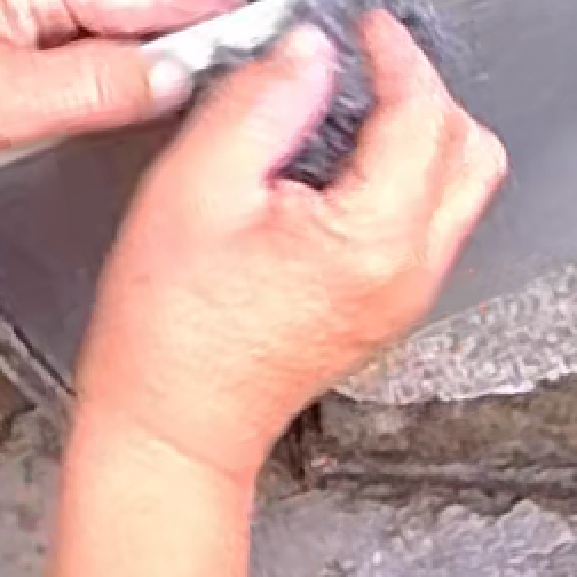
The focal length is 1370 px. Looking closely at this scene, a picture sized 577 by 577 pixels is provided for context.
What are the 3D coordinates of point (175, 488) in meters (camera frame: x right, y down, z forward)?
(-0.028, 0.050, 0.352)

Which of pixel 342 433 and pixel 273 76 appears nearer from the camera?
pixel 273 76

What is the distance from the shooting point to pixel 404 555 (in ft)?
2.72

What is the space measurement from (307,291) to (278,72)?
0.06 meters

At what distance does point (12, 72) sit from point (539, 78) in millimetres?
206

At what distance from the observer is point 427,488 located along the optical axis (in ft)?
2.72

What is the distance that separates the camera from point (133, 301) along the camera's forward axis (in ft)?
1.17

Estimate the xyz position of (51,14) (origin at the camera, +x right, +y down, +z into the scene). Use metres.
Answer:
(-0.066, -0.077, 0.387)

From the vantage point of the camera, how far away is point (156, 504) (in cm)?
35.0

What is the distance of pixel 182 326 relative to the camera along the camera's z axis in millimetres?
352

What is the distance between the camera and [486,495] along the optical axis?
32.65 inches

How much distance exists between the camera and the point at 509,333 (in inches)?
26.79

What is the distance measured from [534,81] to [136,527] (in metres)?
0.23

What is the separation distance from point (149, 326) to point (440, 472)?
0.48m

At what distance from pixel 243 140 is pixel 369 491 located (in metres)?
0.50

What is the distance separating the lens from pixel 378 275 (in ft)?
1.16

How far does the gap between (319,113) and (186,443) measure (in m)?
0.09

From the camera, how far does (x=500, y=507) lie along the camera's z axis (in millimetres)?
831

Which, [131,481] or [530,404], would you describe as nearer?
[131,481]

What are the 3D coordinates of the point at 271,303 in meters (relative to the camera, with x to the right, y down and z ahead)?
(-0.004, 0.004, 0.351)
